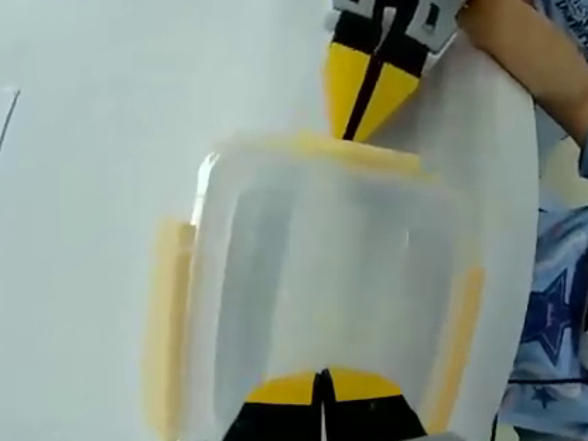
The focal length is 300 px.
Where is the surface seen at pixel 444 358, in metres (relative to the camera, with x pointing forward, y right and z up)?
(0.190, 0.114, -0.106)

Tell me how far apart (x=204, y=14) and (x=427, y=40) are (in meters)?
0.197

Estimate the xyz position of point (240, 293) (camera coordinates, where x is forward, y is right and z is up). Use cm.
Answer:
(19.3, -3.6, -4.8)

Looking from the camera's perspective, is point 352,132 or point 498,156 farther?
point 498,156

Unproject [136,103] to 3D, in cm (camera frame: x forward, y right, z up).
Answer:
(20.5, -12.9, 9.4)

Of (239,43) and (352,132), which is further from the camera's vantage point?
(239,43)

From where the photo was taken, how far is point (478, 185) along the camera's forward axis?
0.202 m

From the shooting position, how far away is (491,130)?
0.681 ft

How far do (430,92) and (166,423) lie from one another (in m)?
0.342

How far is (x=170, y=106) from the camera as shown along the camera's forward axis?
0.671 feet

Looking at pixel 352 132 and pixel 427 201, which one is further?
pixel 427 201

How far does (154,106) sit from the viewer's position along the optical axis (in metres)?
0.205

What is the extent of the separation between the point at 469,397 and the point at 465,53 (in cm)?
31.2

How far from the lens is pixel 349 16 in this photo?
0.123 metres

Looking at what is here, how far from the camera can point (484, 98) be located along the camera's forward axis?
210 millimetres

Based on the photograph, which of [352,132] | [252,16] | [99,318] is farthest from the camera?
[252,16]

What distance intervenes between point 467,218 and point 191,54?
10.08 inches

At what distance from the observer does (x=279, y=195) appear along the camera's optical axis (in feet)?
0.654

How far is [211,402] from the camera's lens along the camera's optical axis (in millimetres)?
185

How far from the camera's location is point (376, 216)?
199mm

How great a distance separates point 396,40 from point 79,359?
0.320 meters

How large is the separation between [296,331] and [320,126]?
14.3 centimetres

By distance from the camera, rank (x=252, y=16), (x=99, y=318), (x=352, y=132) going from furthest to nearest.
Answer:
(x=252, y=16) > (x=99, y=318) > (x=352, y=132)
